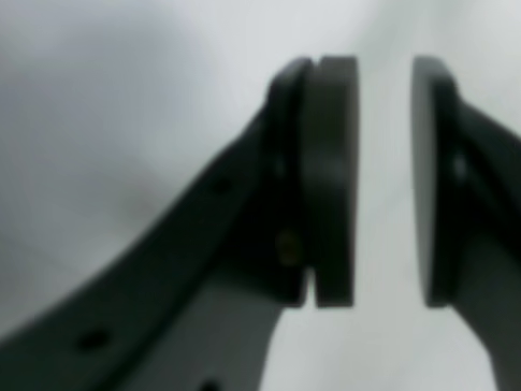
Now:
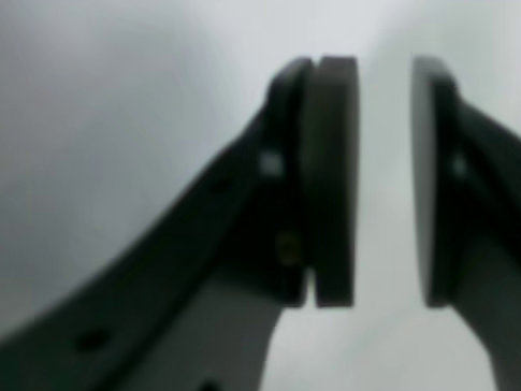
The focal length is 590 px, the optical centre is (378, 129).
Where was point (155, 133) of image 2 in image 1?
[45, 117]
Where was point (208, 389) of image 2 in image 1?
on the gripper
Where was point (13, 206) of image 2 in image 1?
out of view
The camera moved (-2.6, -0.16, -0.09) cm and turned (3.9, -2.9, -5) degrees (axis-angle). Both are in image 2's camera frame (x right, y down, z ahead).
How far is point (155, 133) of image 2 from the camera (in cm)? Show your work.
Same point in image 1: (45, 117)
Lens distortion: small
With the camera's turn undone = (45, 117) rotated by (-3.9, 2.9, 5) degrees = (84, 130)
Disparity in x = 84 - 155 = -71 px
Pixels from centre = 84 - 378 = -294 px
Depth = (focal length * move right - pixels from centre * move ahead) / disparity = (590 * (-2.6) - (-294) * (-0.09)) / (-71) = (-1534 - 26.46) / (-71) = -1560.46 / (-71) = 22.0 cm
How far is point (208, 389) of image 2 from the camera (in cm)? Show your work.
Same point in image 1: it moves with the camera, so can't triangulate
Estimated depth ≈ 7.4 cm
